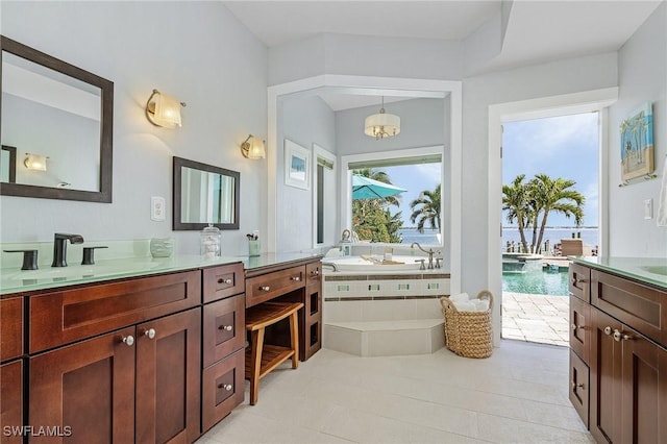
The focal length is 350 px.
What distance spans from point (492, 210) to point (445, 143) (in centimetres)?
79

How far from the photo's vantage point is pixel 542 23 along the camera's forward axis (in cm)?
239

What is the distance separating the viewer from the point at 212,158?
8.68ft

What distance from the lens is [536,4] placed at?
2.23 m

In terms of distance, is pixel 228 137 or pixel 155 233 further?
pixel 228 137

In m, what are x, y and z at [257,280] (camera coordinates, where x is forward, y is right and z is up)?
(2.13, -0.46, -0.36)

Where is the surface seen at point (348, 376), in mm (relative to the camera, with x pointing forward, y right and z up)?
(2451, 107, -1092)

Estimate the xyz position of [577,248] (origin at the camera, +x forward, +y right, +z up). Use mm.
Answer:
(6793, 4778, -520)

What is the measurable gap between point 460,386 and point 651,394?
4.28ft

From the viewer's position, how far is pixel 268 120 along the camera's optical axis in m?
3.40

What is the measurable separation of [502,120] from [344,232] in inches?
96.4

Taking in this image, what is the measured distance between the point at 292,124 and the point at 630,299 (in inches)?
132

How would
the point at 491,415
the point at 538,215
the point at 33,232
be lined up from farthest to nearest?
the point at 538,215 → the point at 491,415 → the point at 33,232

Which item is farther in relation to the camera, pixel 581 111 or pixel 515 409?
pixel 581 111

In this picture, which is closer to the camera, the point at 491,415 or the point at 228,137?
the point at 491,415

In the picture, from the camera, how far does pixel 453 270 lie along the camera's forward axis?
323cm

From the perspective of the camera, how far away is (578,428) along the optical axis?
182cm

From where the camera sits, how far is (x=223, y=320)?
1804 mm

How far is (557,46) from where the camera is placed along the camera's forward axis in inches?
105

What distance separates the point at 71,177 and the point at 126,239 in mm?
431

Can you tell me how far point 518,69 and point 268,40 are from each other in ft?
7.52

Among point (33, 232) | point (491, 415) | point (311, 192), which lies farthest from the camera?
point (311, 192)

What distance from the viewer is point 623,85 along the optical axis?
264 cm
